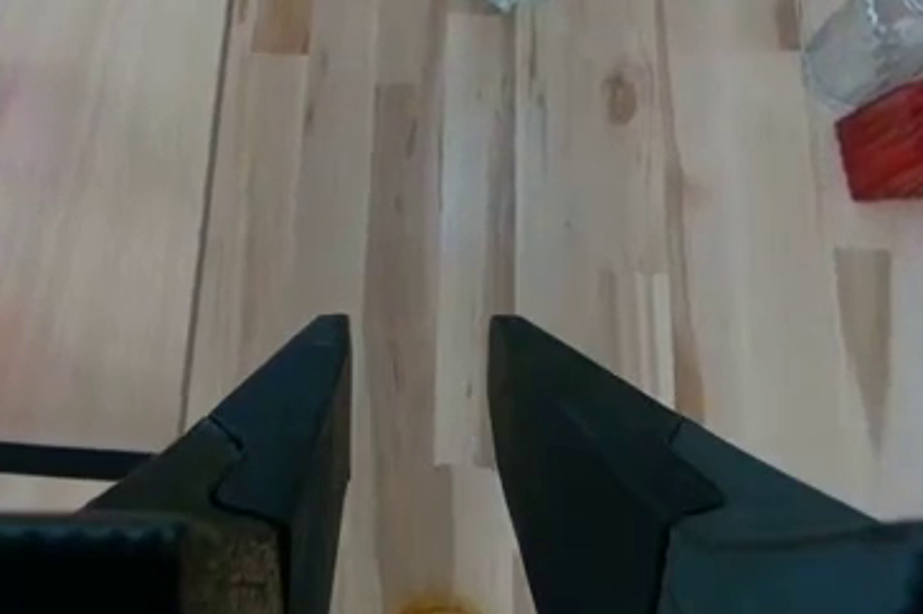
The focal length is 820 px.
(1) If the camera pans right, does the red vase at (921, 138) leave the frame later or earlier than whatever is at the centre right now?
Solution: Later
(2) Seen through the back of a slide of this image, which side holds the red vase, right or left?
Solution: Left
